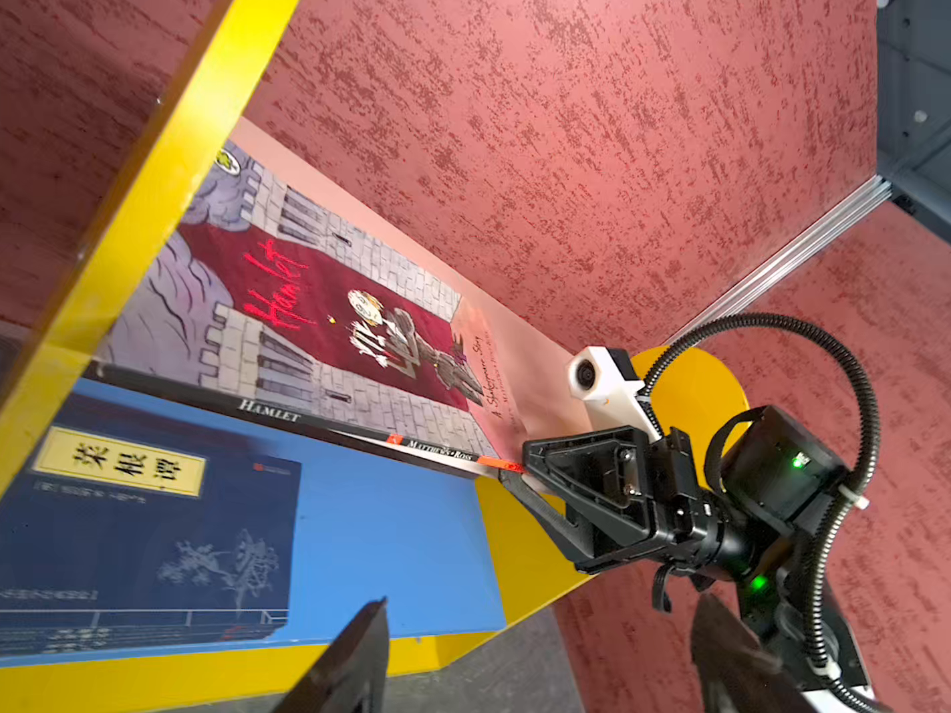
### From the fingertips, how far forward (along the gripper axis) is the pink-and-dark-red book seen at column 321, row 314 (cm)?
14.5 cm.

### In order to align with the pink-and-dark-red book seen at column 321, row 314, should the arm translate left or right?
Left.

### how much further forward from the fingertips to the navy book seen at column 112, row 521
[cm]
16.9 cm.

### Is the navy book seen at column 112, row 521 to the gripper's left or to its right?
Left.

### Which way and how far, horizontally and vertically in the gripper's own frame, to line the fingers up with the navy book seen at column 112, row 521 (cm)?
Left 28.6 cm, then down 13.7 cm.

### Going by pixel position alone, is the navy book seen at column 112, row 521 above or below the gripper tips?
Above.

